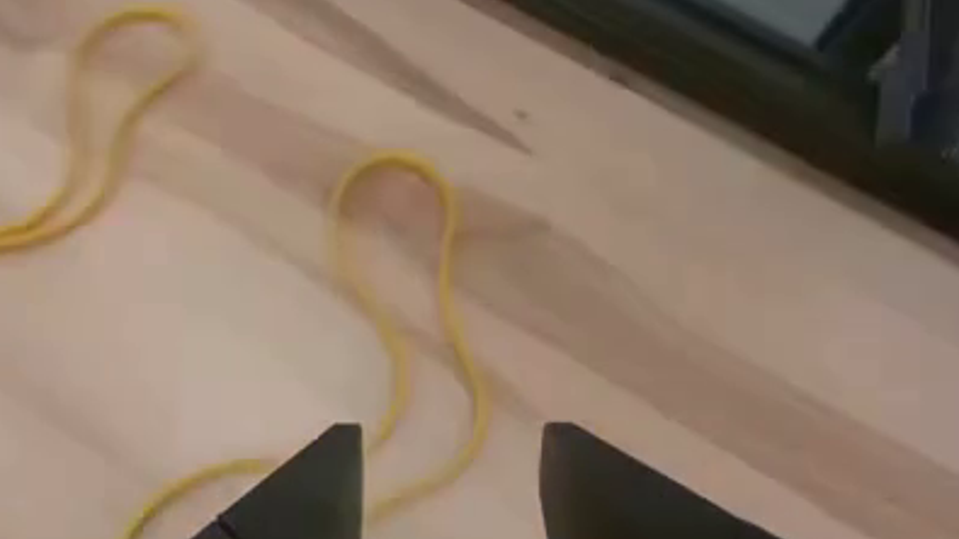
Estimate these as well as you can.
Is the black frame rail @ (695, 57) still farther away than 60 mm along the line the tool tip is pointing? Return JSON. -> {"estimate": true}
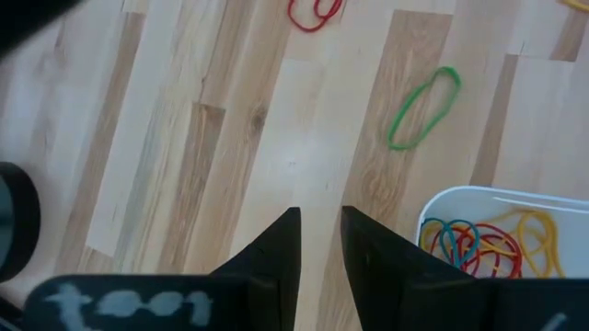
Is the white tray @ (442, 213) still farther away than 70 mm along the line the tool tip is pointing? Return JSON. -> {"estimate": true}
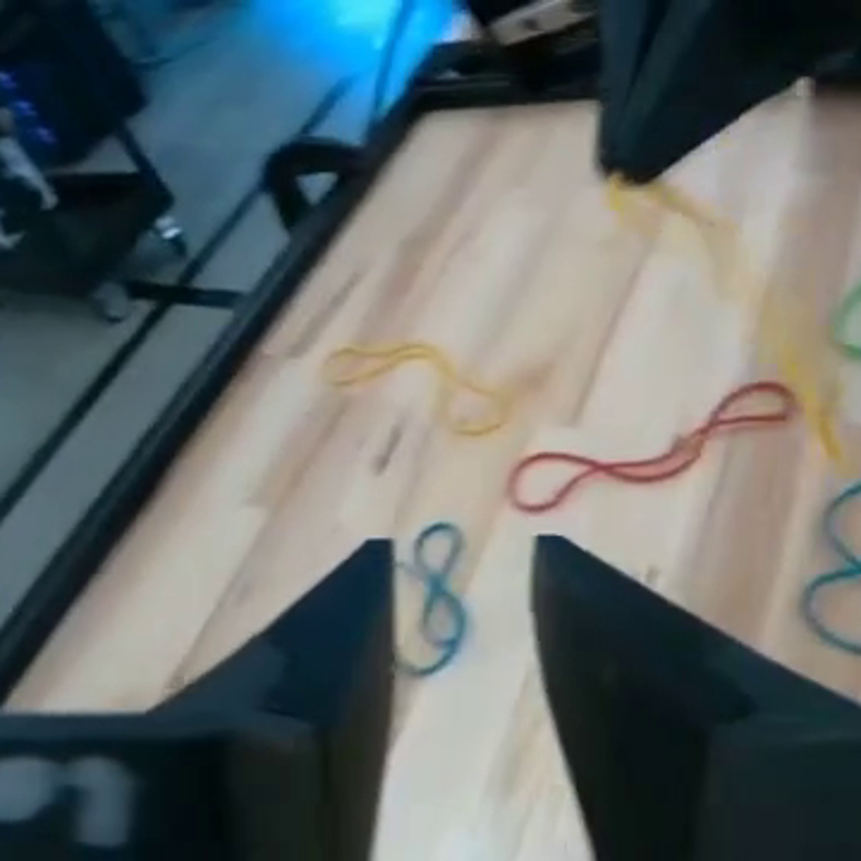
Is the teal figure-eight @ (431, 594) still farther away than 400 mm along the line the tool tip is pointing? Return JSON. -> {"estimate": false}
